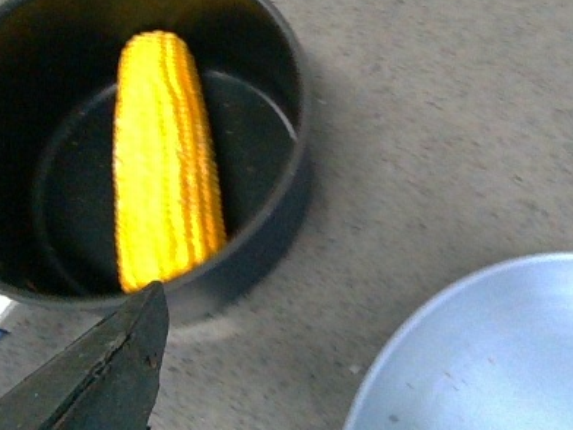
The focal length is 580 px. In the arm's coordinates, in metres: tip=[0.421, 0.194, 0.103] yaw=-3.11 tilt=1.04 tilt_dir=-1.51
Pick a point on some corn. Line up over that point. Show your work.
Corn: pixel (167, 199)
Spot straight below the gripper: (376, 417)
Offset right in the picture ≈ -0.098 m
Offset up in the picture ≈ 0.091 m
Picture right, in the arm's axes = (cos(yaw), sin(yaw)) = (cos(-3.11), sin(-3.11)) = (-1.000, -0.032)
Picture up, in the arm's axes = (-sin(yaw), cos(yaw)) = (0.032, -1.000)
Move = offset right · picture right + offset up · picture up = -0.098 · (-1.000, -0.032) + 0.091 · (0.032, -1.000) = (0.101, -0.088) m
Target = tip + move = (0.421, 0.194) + (0.101, -0.088) = (0.522, 0.106) m
Length of the move = √(0.101² + (-0.088)²) = 0.134 m
Lined up to begin with (within 0.02 m)? 0.134 ≥ 0.02, so no
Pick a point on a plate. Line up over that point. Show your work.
Plate: pixel (515, 397)
Spot straight below the gripper: (376, 417)
Offset right in the picture ≈ 0.064 m
Offset up in the picture ≈ 0.011 m
Picture right, in the arm's axes = (cos(yaw), sin(yaw)) = (cos(-3.11), sin(-3.11)) = (-1.000, -0.032)
Picture up, in the arm's axes = (-sin(yaw), cos(yaw)) = (0.032, -1.000)
Move = offset right · picture right + offset up · picture up = 0.064 · (-1.000, -0.032) + 0.011 · (0.032, -1.000) = (-0.064, -0.013) m
Target = tip + move = (0.421, 0.194) + (-0.064, -0.013) = (0.357, 0.181) m
Length of the move = √((-0.064)² + (-0.013)²) = 0.065 m
Lined up to begin with (within 0.02 m)? 0.065 ≥ 0.02, so no
